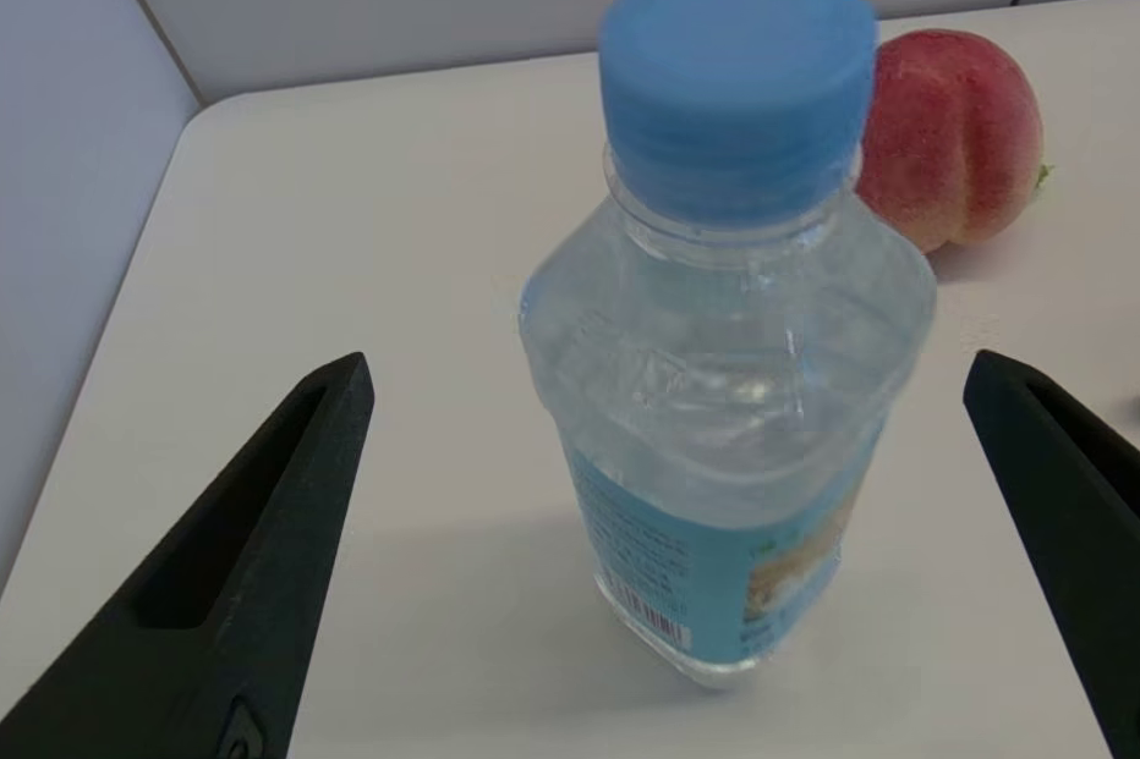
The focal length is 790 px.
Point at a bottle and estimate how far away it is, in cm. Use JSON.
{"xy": [730, 302], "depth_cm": 11.1}
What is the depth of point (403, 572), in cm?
24.2
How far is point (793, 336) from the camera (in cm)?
11.5
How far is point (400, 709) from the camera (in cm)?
22.0
